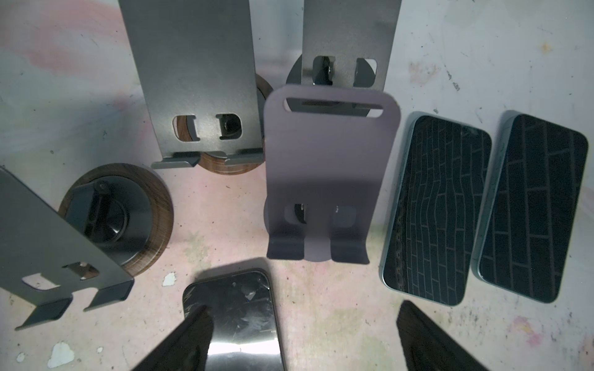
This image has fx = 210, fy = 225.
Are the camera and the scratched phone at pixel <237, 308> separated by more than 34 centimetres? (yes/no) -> no
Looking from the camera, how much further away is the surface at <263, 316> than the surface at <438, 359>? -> about 10.3 centimetres
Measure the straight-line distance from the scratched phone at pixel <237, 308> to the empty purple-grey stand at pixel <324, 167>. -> about 13.3 centimetres
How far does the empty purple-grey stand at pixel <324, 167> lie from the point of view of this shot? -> about 10.3 centimetres
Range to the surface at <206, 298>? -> about 16.8 centimetres
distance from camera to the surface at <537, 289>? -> about 17.6 centimetres
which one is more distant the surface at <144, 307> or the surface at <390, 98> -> the surface at <144, 307>
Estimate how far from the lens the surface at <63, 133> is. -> about 18.9 centimetres
